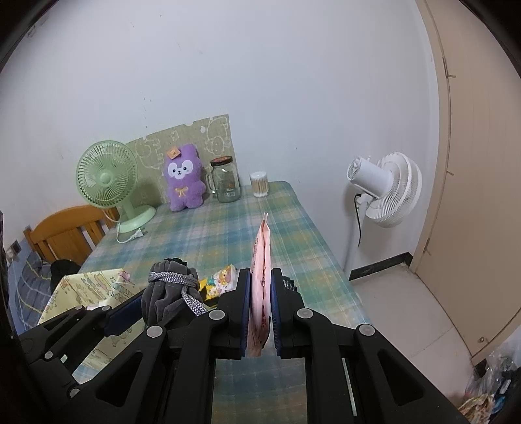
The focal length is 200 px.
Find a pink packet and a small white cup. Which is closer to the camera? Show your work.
Pink packet: pixel (261, 258), depth ~ 12.0 cm
Small white cup: pixel (259, 178), depth ~ 62.0 cm
Compare the depths: 12.0 < 62.0
Answer: pink packet
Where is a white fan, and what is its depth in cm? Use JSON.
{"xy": [389, 183], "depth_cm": 57.7}
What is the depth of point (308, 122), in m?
0.65
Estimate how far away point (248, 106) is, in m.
0.60
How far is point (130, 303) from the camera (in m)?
0.12
